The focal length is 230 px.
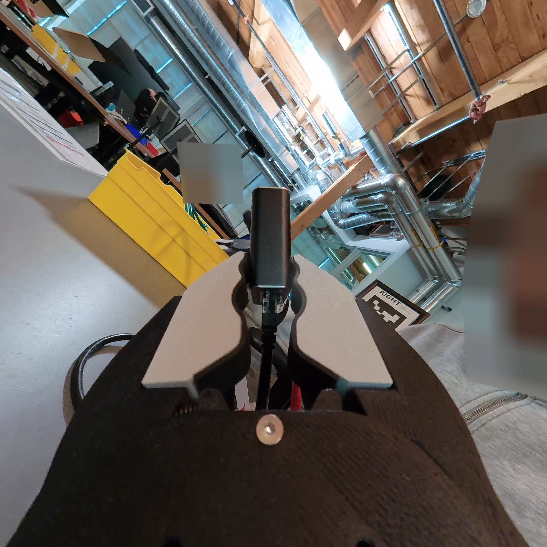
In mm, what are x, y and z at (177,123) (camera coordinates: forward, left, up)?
(2210, 926, 1441)

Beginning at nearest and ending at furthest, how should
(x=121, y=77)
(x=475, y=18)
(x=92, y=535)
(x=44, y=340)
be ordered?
(x=92, y=535), (x=44, y=340), (x=475, y=18), (x=121, y=77)

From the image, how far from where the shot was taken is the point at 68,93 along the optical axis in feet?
6.624

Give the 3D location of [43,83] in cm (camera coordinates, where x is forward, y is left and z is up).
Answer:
(373.8, 374.7, 310.2)

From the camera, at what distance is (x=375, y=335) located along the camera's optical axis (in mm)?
77

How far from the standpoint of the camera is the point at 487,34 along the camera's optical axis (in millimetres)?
1861

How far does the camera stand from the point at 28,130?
1.257 ft

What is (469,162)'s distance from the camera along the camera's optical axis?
8.826ft

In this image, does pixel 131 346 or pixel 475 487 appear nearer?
pixel 475 487

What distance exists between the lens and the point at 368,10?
206.3 cm

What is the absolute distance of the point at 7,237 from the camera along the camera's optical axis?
0.614 ft

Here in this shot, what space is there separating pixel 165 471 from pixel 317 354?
0.148 feet

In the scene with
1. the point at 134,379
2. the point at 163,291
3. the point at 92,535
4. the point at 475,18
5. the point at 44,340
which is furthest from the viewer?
the point at 475,18

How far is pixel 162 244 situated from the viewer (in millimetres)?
409

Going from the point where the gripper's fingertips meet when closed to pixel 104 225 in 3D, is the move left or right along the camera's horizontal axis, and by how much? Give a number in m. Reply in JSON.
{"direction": "left", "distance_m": 0.257}

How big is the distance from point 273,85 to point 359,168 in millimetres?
2793

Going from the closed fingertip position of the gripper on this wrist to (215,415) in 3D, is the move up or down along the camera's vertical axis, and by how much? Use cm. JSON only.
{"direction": "down", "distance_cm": 4.2}

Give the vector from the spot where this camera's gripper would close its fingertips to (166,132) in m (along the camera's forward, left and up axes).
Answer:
(2.093, 1.039, 1.364)

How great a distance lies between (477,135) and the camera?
2.429 m

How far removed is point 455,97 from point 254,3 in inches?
125.14

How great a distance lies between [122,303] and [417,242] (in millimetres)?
3280

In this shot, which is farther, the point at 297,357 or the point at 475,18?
the point at 475,18

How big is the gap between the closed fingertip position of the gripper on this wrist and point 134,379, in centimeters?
9.7

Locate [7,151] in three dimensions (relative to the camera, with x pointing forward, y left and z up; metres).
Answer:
(0.281, 0.326, 0.149)

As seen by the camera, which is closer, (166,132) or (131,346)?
(131,346)

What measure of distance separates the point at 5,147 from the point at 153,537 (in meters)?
0.448

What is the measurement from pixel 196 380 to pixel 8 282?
189mm
